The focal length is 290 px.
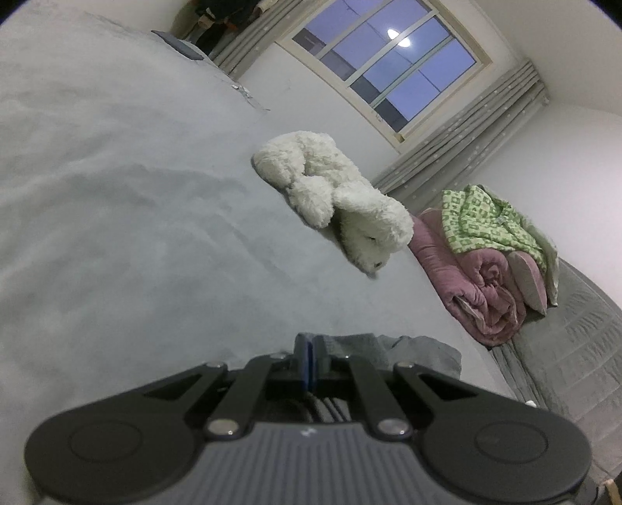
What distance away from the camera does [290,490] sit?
41mm

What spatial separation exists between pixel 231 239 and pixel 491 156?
2769 millimetres

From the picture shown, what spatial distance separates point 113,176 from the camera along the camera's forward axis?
14.9cm

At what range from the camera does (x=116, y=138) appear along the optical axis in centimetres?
17.6

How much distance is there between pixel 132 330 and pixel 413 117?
2.72m

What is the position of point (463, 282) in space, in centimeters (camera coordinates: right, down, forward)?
(55.9, 3.0, 94.2)

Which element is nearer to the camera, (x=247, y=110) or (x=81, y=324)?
(x=81, y=324)

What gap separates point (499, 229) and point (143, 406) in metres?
1.26

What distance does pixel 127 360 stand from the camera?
9.3cm

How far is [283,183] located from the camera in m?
0.40

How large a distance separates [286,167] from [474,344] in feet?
2.92

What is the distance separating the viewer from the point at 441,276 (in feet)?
3.27

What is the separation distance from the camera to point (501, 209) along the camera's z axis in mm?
1067

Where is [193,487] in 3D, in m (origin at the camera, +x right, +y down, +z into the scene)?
(-0.021, 0.039, 0.039)

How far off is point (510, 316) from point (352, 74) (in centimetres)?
217.5

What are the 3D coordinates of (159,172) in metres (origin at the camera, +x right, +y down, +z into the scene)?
(-0.115, -0.079, 0.196)

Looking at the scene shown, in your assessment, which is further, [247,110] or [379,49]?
[379,49]

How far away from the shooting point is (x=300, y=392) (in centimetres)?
9.3

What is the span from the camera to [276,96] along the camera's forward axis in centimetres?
202.2

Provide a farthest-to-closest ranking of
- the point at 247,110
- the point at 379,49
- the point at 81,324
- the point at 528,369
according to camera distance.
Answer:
the point at 379,49, the point at 528,369, the point at 247,110, the point at 81,324

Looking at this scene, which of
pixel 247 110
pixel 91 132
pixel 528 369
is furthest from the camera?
pixel 528 369

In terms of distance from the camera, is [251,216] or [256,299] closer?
[256,299]

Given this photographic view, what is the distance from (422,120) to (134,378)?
270.2 centimetres
